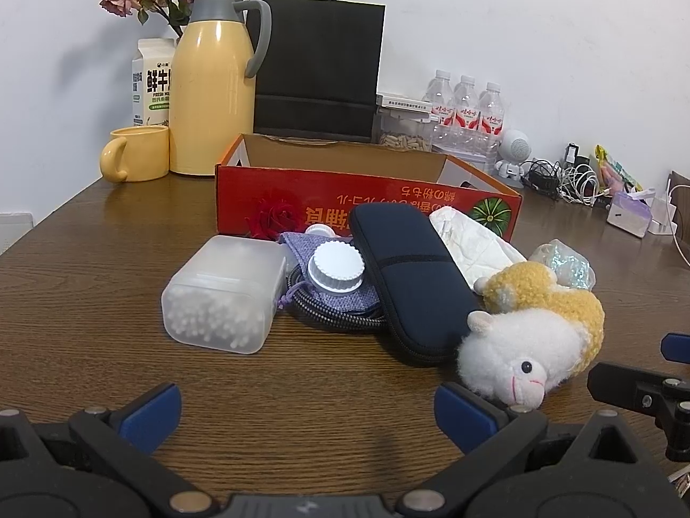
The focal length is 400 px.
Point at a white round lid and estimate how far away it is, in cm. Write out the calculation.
Position in the image: (336, 268)
Edges: (309, 259), (362, 274)
Size in the image = sqrt((362 - 309)^2 + (274 - 259)^2) = 55 px
Real size ≈ 3.9 cm
Depth = focal length * real size / size in the image = 400 * 3.9 / 55 = 28.4 cm
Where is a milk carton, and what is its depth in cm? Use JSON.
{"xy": [154, 84], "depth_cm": 58.5}
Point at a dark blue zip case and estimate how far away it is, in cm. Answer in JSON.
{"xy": [412, 284], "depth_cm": 25.8}
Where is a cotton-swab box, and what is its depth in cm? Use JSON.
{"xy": [226, 294], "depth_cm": 22.6}
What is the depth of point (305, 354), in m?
0.247
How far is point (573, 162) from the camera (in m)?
0.820
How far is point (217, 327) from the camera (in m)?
0.233
